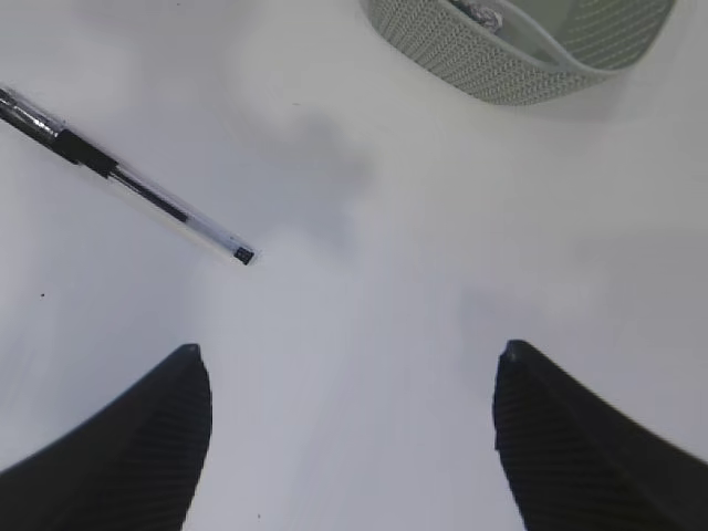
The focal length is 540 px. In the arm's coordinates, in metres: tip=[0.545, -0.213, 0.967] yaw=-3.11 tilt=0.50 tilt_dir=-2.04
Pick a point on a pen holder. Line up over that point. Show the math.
Pen holder: at (554, 49)
Where the gripper would land: (260, 293)
Offset right in the image ≈ 0.124 m
Offset up in the image ≈ 0.114 m
Image right, in the arm's axes = (cos(yaw), sin(yaw)) = (cos(-3.11), sin(-3.11)) = (-1.000, -0.032)
Image up, in the arm's axes = (-sin(yaw), cos(yaw)) = (0.032, -1.000)
Move = offset right × image right + offset up × image up = 0.124 × (-1.000, -0.032) + 0.114 × (0.032, -1.000) = (-0.120, -0.118) m
Target = tip + move = (0.545, -0.213) + (-0.120, -0.118) = (0.425, -0.331) m
Distance to move = √((-0.120)² + (-0.118)²) = 0.168 m
Lined up before the move (within 0.02 m)? 0.168 ≥ 0.02, so no
